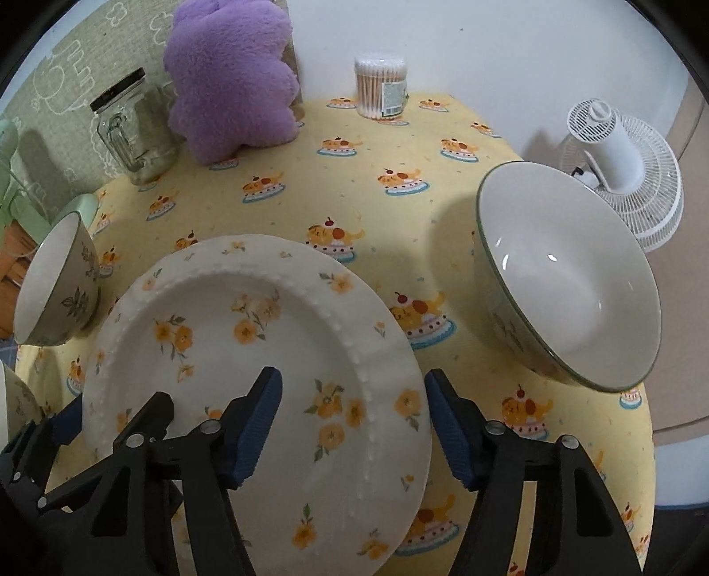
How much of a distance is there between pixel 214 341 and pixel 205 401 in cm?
3.5

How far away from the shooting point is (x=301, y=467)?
0.113 metres

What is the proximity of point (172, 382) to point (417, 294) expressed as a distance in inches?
6.19

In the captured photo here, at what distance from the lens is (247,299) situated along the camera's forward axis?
143 mm

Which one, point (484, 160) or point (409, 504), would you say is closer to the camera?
point (409, 504)

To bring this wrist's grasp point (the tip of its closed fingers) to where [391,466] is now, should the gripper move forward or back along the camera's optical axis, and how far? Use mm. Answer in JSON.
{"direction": "back", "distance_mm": 37}

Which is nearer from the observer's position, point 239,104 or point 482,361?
point 482,361

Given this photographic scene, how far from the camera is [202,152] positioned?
0.215m

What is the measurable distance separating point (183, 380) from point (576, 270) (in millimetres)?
249

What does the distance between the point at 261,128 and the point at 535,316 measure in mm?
270

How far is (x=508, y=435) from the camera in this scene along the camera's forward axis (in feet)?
0.221

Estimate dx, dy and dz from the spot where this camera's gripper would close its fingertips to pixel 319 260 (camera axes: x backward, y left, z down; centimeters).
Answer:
(-0.6, 1.7, -5.8)

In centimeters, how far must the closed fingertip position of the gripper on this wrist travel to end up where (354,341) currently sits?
2.3

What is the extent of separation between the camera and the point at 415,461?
92 mm

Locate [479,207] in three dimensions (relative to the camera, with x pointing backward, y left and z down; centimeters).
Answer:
(-9.6, -5.1, -3.8)

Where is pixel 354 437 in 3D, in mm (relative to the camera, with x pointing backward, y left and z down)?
(-105, -1, 56)

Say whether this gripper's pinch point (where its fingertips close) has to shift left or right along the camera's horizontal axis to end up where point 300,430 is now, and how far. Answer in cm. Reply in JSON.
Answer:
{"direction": "left", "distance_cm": 2.6}

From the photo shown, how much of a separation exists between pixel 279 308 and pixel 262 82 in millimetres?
203

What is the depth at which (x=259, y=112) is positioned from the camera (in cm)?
19.3

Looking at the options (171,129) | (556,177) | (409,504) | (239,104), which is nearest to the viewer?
(409,504)

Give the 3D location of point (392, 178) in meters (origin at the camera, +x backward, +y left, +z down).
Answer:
(-0.203, -0.032, -0.101)

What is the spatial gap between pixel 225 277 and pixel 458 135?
263 mm

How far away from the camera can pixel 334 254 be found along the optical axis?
17.3 cm

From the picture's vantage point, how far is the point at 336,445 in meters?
0.111

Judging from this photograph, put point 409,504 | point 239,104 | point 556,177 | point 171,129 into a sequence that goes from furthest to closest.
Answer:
point 171,129 → point 239,104 → point 556,177 → point 409,504

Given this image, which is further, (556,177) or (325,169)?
(325,169)

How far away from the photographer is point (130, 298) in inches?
5.20
